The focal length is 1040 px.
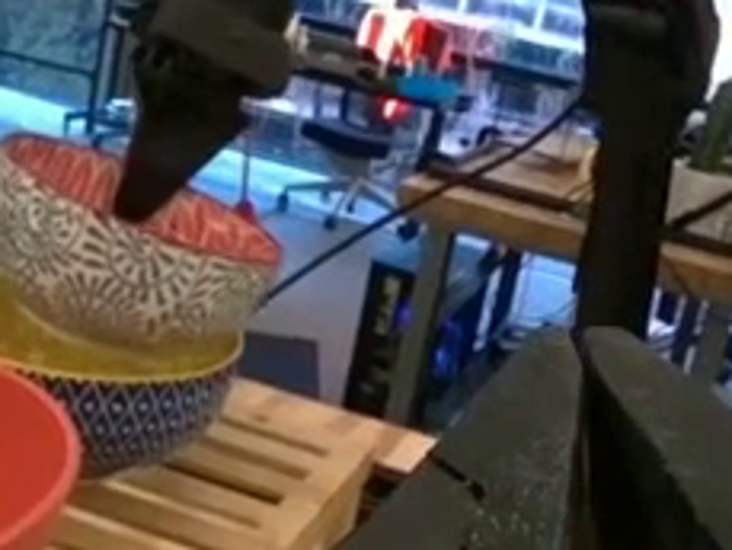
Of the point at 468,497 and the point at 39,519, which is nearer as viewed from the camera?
the point at 468,497

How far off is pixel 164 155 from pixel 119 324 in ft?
0.290

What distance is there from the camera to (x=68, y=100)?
194.55 inches

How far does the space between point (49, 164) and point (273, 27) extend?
112 mm

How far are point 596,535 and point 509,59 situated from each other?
4.638 metres

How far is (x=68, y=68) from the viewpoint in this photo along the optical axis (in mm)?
4914

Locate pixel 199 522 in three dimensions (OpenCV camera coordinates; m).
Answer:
(-0.064, 0.098, 0.432)

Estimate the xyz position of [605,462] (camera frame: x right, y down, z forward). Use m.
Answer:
(0.021, 0.016, 0.089)

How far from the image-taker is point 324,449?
51.6cm

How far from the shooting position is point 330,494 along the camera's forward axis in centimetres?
47.8

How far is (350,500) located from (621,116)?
0.979 feet

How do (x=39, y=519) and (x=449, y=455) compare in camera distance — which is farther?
(x=39, y=519)

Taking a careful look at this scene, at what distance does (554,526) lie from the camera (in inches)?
2.54

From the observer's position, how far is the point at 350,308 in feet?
11.573

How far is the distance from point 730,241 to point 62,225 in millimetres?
1862

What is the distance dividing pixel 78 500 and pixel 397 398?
1.729 meters

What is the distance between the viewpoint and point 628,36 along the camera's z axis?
2.040 ft

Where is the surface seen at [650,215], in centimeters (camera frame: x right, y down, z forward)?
(18.6, -3.8, 65.7)

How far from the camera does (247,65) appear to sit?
44.3 centimetres

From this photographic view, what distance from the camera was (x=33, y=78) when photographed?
4958 millimetres
